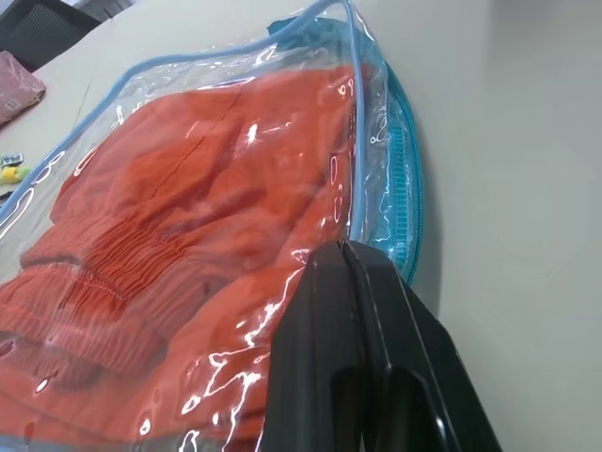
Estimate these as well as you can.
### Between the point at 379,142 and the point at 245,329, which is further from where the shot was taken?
The point at 379,142

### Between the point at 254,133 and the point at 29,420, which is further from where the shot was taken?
The point at 254,133

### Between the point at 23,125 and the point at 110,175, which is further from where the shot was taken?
The point at 23,125

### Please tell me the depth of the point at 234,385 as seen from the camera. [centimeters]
9.4 cm

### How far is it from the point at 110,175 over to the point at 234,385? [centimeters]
11.9 cm

